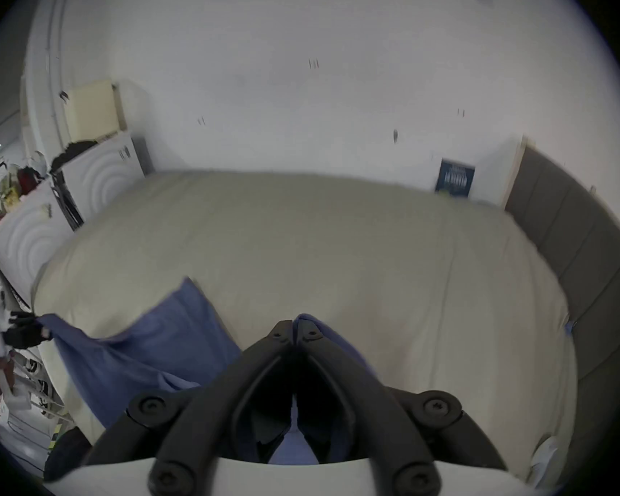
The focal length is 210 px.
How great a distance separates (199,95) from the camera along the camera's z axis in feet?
2.48

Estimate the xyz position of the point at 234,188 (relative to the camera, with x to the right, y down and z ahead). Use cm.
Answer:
(-30.3, -23.7, 76.5)

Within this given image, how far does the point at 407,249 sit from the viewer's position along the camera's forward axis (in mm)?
486

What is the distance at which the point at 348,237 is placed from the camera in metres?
0.53

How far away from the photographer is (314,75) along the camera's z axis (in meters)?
0.62

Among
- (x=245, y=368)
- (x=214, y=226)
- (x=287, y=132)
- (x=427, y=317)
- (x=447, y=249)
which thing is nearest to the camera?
(x=245, y=368)

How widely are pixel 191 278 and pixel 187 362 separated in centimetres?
20.5

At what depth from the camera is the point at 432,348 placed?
0.30m

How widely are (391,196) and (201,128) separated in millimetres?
1017

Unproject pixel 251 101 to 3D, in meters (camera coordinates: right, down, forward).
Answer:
(-0.258, -0.661, 0.747)

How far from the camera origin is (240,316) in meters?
0.36

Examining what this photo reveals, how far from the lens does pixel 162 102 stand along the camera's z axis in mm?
801

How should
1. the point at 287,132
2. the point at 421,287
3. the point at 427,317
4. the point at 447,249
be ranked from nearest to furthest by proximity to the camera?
the point at 427,317 → the point at 421,287 → the point at 447,249 → the point at 287,132

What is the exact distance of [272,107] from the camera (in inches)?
29.52

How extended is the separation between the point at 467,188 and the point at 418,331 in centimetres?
79.1

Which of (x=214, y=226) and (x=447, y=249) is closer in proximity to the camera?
(x=447, y=249)

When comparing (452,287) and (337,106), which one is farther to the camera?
(337,106)

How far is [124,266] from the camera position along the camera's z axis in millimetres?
442

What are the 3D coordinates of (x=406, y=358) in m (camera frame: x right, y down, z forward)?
(0.165, 0.187, 0.294)

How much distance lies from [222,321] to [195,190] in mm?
666

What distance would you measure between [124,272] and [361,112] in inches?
39.24

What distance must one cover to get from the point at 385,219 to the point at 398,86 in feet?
1.76

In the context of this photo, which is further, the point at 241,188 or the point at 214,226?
the point at 241,188
